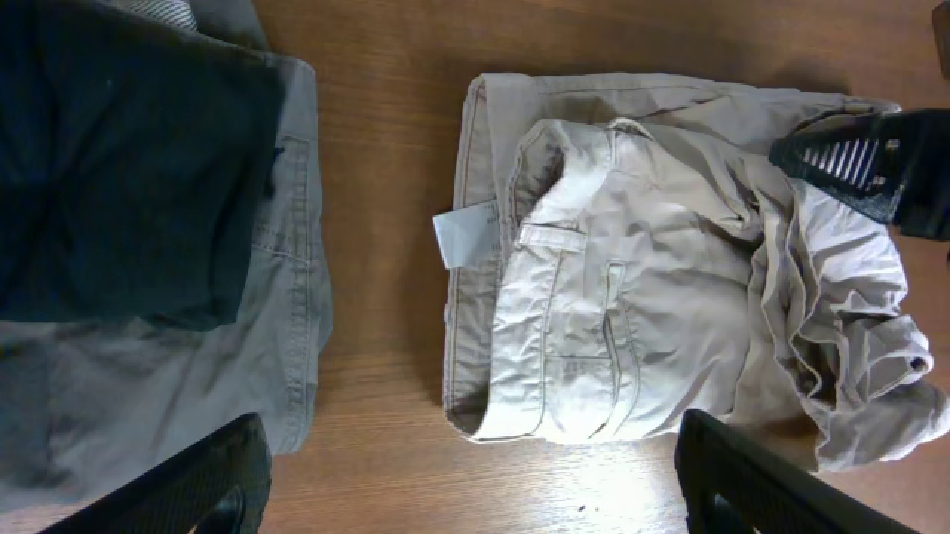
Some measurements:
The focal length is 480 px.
- What's the approach distance from the fingertips to the dark garment at (140, 109) in cm? Return JSON.
- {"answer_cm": 14.2}
- which direction should the robot hand go, and how much, to face the dark garment at (140, 109) straight on
Use cm. Return JSON. Use signs: + is right and down.
- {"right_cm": -14.3, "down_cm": -4.4}
- Approach-axis distance from fingertips to the grey garment at (120, 390), please. Use cm. Return JSON.
- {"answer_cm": 10.6}
